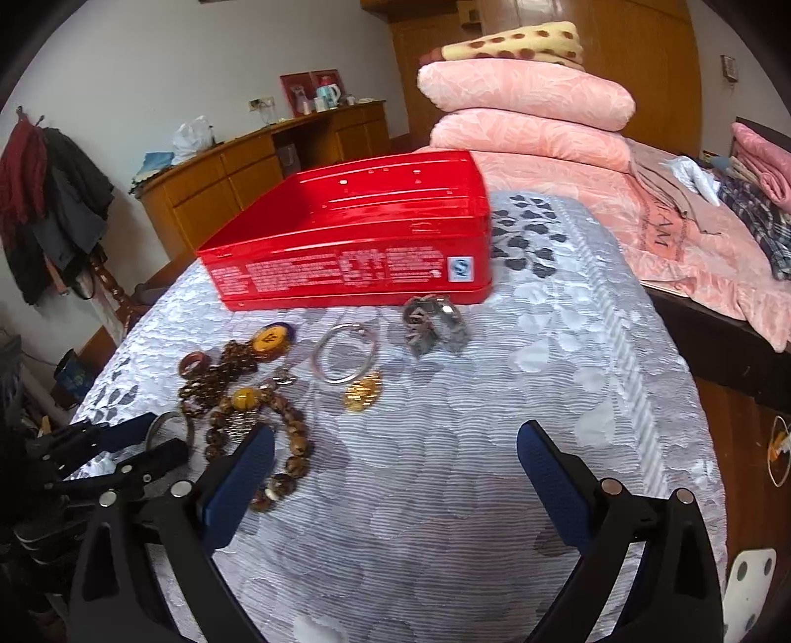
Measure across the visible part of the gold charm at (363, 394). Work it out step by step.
Real size ≈ 2.5 cm
Endpoints: (344, 405), (381, 384)
Size in the image = √((381 - 344)² + (405 - 384)²) = 43 px
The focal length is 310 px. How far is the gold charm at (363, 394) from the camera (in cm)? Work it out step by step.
Depth = focal length × real size / size in the image = 310 × 2.5 / 43 = 18.0 cm
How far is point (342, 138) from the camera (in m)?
1.999
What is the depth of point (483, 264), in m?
0.194
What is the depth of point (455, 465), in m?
0.136
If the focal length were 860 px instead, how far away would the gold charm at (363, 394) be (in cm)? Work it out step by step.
Depth = focal length × real size / size in the image = 860 × 2.5 / 43 = 50.0 cm
